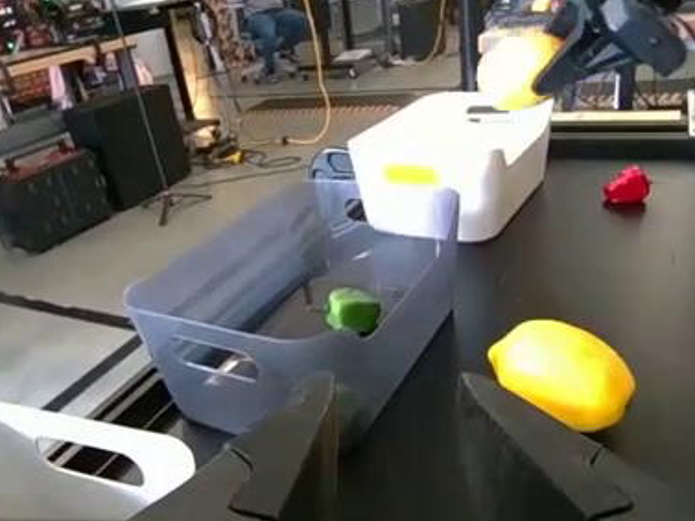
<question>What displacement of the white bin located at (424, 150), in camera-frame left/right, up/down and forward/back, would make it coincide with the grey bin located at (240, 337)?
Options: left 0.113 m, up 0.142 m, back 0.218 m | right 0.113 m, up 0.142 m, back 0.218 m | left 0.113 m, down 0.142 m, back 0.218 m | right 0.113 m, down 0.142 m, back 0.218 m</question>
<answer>left 0.113 m, down 0.142 m, back 0.218 m</answer>
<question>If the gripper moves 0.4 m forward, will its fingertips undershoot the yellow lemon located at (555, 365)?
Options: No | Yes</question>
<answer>No</answer>
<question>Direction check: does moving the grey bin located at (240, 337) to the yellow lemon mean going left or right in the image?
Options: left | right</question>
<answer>right</answer>
